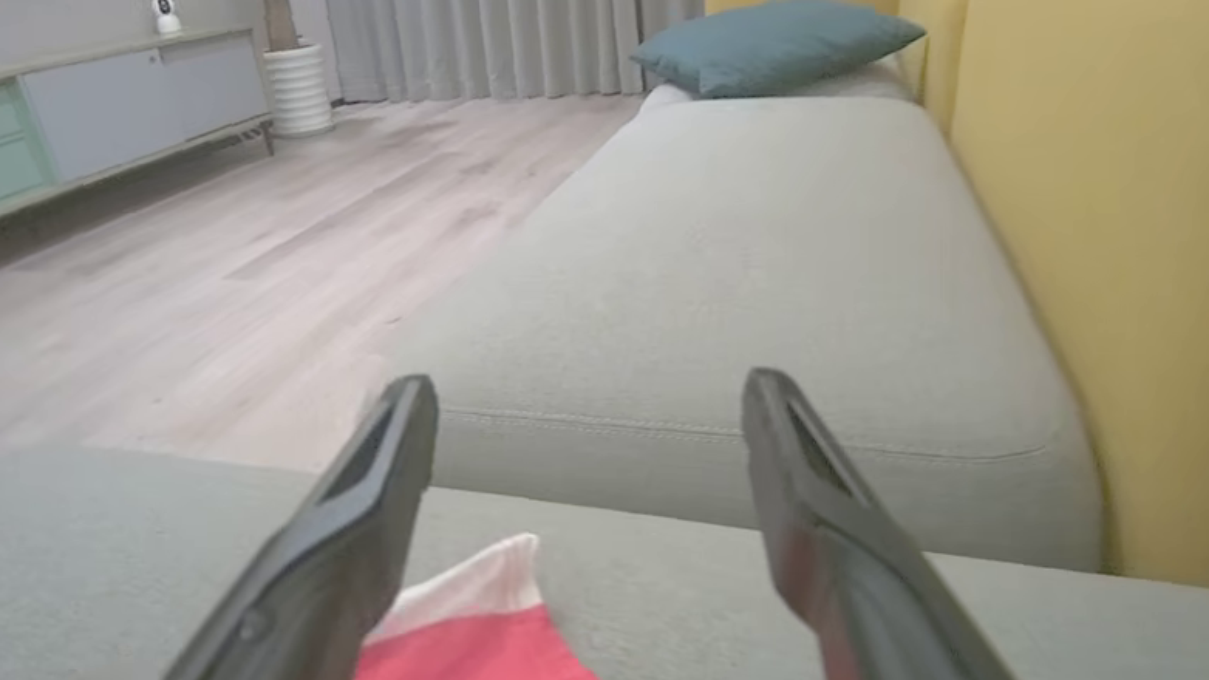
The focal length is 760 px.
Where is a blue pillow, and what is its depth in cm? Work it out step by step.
Pixel: (745, 53)
Endpoints: (654, 74), (901, 19)
Size in pixels = sqrt((901 - 654)**2 + (74 - 19)**2) = 253 px
Actual size ~ 50.8 cm
Depth = focal length * actual size / size in pixels = 760 * 50.8 / 253 = 152.6 cm
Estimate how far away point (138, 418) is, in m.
1.283
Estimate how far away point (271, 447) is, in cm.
116.4
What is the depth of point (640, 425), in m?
0.550
